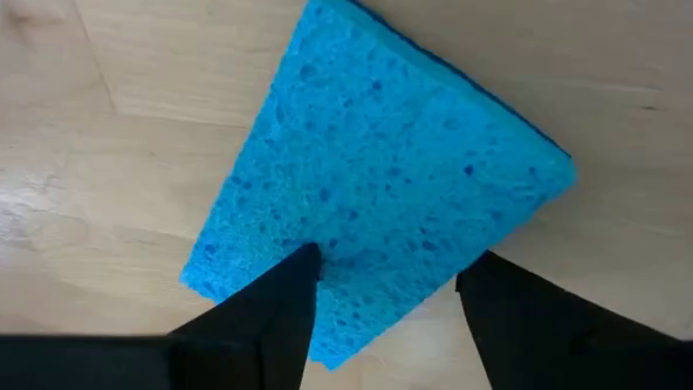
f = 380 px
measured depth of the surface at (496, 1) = 0.071 m
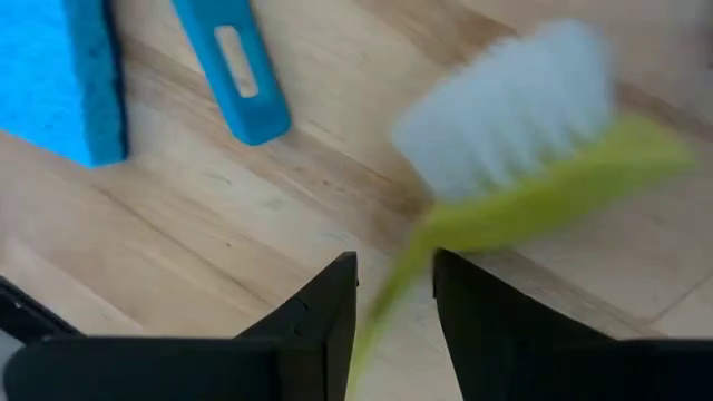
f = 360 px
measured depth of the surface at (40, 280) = 0.203 m
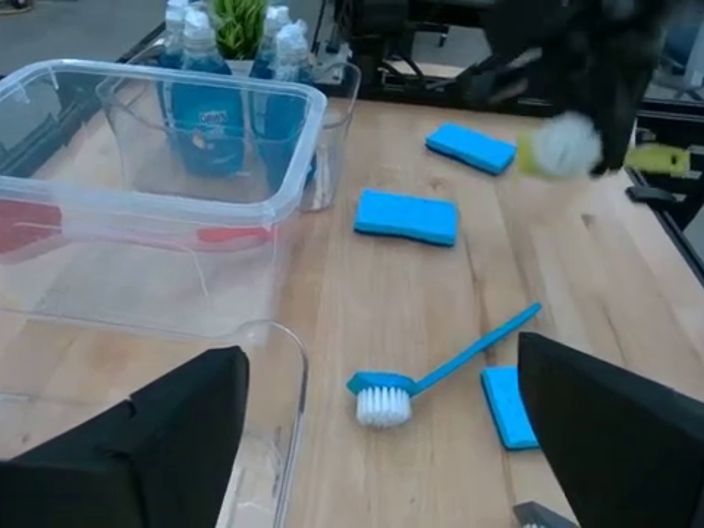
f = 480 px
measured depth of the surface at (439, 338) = 0.403 m
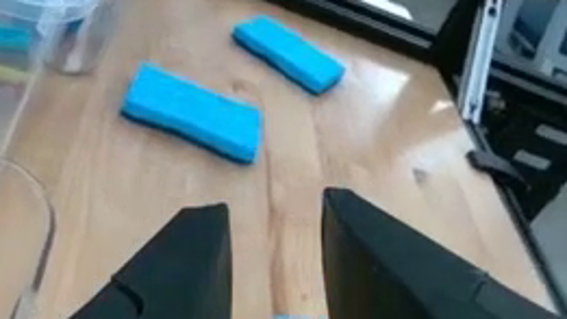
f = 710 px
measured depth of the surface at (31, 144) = 0.437 m
